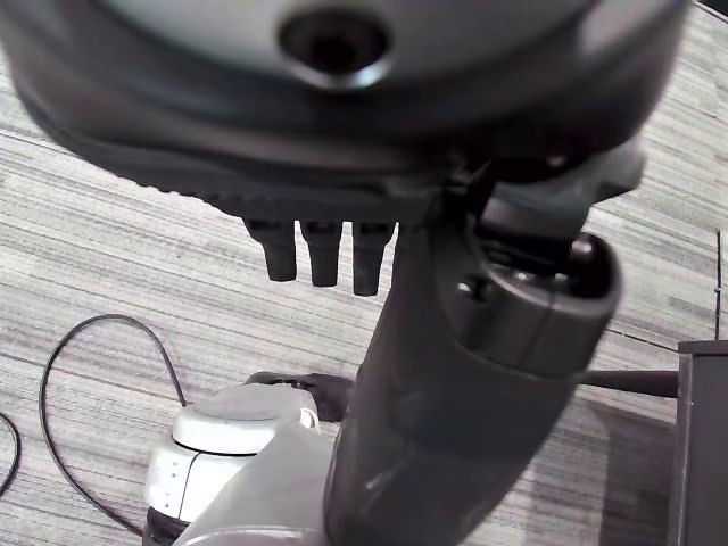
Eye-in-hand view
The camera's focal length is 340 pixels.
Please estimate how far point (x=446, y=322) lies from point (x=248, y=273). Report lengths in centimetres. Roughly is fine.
60

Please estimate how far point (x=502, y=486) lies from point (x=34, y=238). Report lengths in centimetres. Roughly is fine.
77

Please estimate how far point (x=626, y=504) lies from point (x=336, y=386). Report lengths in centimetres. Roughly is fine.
61

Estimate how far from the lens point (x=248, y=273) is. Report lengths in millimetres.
619

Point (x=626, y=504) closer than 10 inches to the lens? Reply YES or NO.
NO.

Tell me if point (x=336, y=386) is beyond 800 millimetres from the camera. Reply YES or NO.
NO.

